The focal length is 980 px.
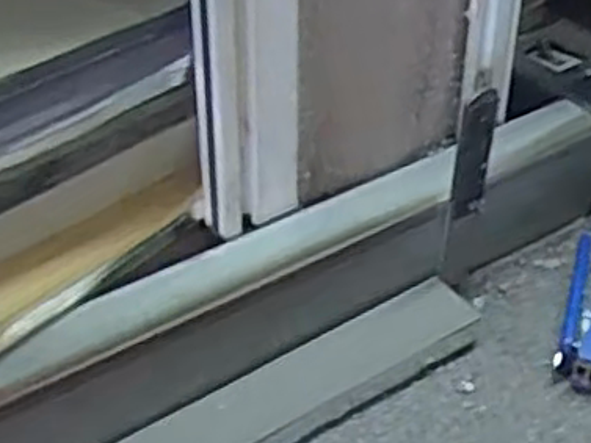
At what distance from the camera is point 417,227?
1.782ft

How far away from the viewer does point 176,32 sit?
457mm

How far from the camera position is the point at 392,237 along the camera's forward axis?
0.535 m

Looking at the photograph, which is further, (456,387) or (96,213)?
(456,387)

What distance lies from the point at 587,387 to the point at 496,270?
0.098 metres

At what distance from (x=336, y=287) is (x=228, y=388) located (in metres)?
0.079

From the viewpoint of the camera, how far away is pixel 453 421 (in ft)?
1.708

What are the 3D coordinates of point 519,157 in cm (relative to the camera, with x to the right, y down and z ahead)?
(13.6, -3.9, 58.8)

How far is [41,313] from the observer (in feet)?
1.493

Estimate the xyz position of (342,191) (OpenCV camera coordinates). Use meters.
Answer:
(0.027, -0.017, 0.554)

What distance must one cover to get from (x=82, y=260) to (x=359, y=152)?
6.55 inches

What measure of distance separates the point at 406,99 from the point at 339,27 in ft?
0.271

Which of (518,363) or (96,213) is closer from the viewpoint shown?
(96,213)

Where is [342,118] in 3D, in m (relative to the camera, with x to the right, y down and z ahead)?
(0.025, -0.056, 0.524)

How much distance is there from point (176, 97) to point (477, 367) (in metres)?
0.222

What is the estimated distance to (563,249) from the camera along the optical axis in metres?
0.633

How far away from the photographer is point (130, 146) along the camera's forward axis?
475mm

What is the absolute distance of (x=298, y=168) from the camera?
1.731ft

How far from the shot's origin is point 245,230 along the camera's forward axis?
0.529m

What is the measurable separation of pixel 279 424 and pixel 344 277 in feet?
0.276
